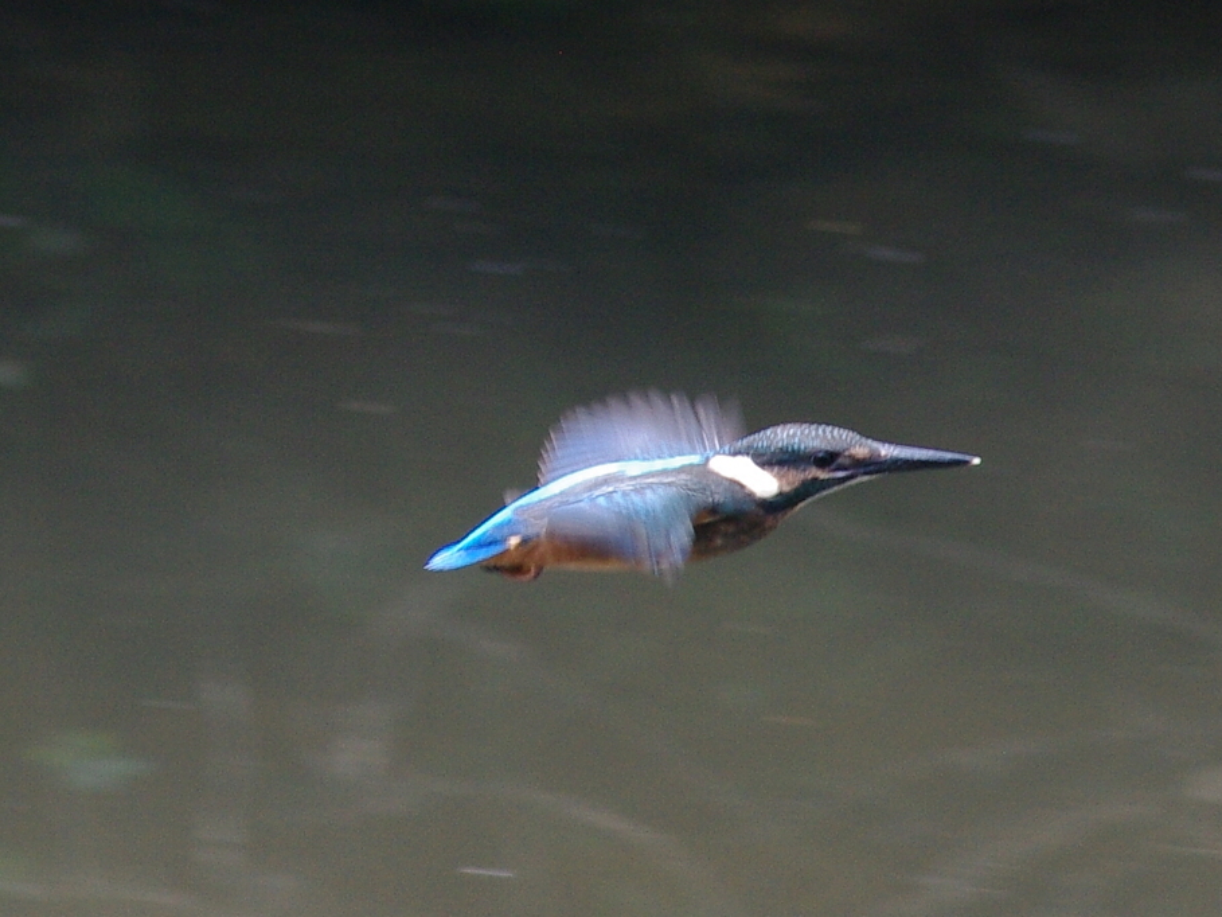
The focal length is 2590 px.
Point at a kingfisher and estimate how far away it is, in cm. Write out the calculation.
Location: (670, 486)
Edge pixels: (425, 565), (975, 457)
Size in the image = sqrt((975 - 425)^2 + (565 - 457)^2) = 561 px
Real size: about 16.5 cm
Distance = focal length * real size / size in the image = 2590 * 16.5 / 561 = 76.2 cm
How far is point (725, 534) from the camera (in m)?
0.76
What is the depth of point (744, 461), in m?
0.77
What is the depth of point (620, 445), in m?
0.86
